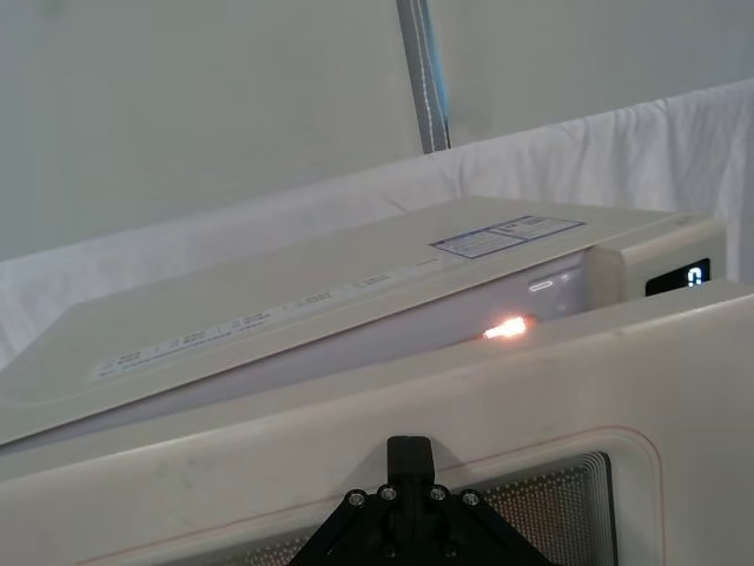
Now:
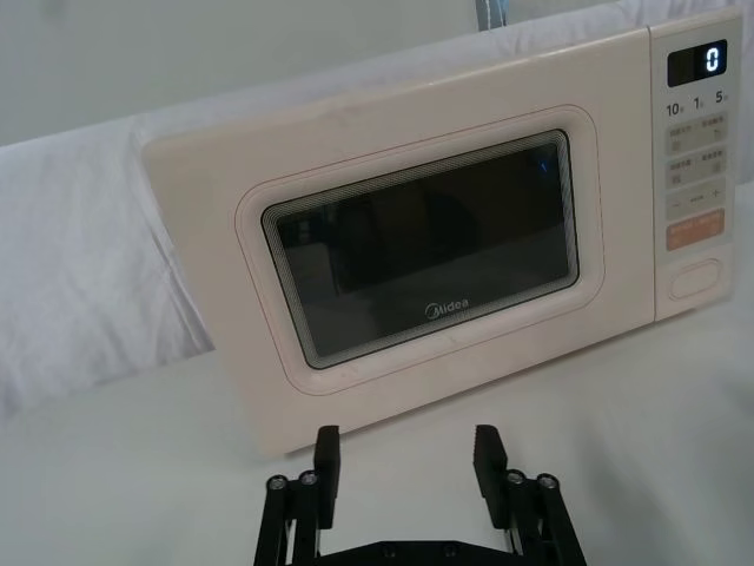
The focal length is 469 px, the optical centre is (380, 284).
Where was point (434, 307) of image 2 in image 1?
out of view
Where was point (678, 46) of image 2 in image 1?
[659, 271]
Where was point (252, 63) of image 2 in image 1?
[167, 170]
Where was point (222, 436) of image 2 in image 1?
out of view
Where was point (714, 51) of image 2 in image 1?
[696, 271]
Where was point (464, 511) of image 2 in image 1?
out of view
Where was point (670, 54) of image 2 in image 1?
[650, 281]
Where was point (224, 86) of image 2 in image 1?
[133, 197]
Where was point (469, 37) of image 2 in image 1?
[407, 164]
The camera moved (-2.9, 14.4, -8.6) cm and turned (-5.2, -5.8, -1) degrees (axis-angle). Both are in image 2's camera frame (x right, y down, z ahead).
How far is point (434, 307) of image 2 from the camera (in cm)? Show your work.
Match in image 1: out of view, so can't triangulate
Estimated depth: about 35.0 cm
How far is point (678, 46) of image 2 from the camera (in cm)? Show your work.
Match in image 1: (659, 271)
Lens distortion: small
With the camera's turn undone = (659, 271) rotated by (5.2, 5.8, 1) degrees = (730, 231)
Parallax in y = 231 - 46 = 185 px
Pixels from centre = 231 - 284 = -53 px
Depth = (focal length * move down - pixels from centre * move ahead) / parallax = (469 * 14.4 - (-53) * (-8.6)) / 185 = (6753.6 - 455.8) / 185 = 6297.8 / 185 = 34.0 cm
